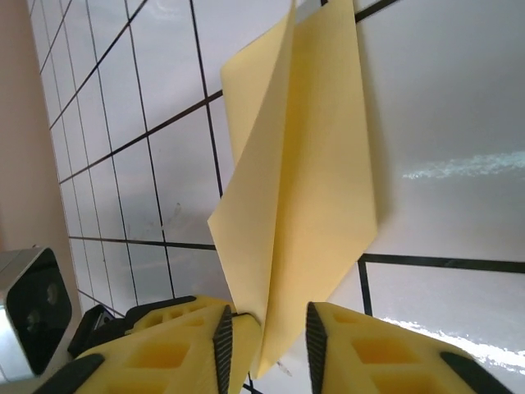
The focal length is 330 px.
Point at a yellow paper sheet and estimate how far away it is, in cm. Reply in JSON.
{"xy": [292, 222], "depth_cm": 17.1}
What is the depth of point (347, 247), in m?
0.15
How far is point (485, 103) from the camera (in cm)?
10.3
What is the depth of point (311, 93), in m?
0.15
